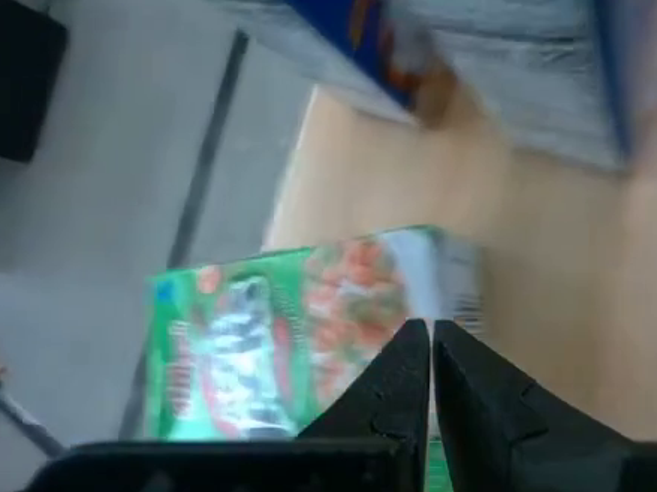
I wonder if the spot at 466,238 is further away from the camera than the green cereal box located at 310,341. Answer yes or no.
yes

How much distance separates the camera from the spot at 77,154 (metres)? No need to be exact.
around 2.00 metres

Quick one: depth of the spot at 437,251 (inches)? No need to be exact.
around 5 inches

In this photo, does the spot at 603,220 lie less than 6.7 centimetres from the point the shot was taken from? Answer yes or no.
no

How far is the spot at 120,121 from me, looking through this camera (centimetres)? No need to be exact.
around 187 centimetres

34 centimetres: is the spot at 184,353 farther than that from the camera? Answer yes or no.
no

